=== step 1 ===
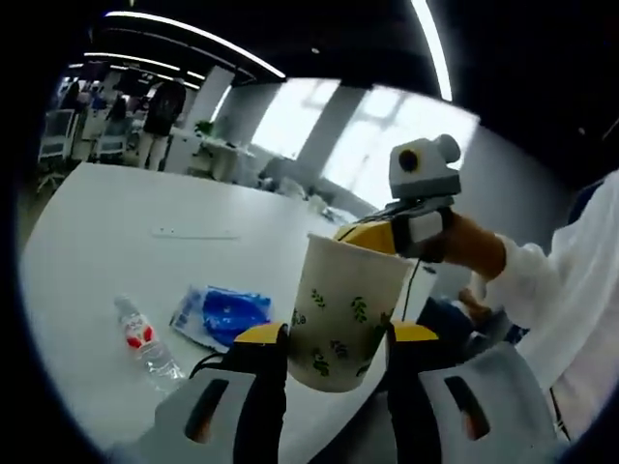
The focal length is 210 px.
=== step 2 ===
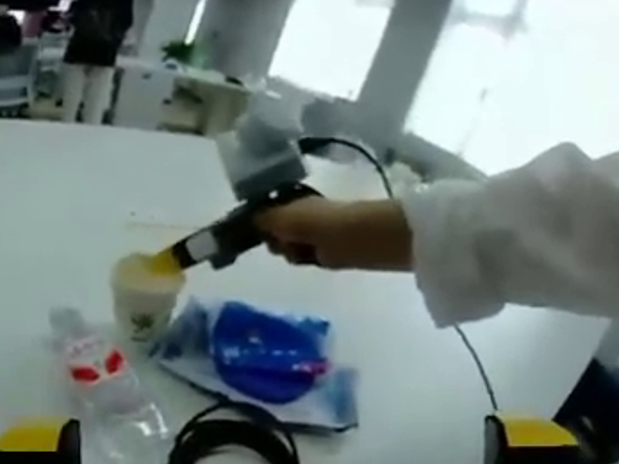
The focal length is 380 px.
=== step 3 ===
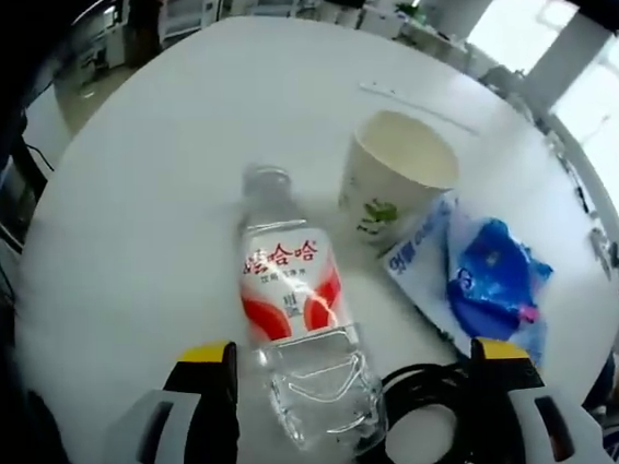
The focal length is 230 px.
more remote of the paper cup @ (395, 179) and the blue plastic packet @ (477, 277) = the blue plastic packet
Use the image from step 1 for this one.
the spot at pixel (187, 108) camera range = 3.58 m
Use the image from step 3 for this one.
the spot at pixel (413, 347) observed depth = 0.14 m
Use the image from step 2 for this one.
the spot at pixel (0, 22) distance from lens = 1.62 m
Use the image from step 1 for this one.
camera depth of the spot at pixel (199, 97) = 3.45 m
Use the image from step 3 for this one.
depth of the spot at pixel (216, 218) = 0.17 m
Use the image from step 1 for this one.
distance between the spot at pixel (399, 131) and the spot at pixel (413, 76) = 1.07 m
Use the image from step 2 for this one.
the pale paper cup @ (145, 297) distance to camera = 0.31 m
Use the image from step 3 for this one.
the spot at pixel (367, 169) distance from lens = 0.12 m
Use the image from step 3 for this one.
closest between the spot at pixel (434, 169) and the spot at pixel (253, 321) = the spot at pixel (253, 321)
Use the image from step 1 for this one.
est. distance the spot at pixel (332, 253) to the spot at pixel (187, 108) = 6.12 m
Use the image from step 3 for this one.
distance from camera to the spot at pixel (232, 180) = 0.19 m
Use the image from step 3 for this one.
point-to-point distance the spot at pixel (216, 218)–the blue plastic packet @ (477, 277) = 0.22 m
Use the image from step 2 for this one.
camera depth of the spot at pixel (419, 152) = 2.93 m
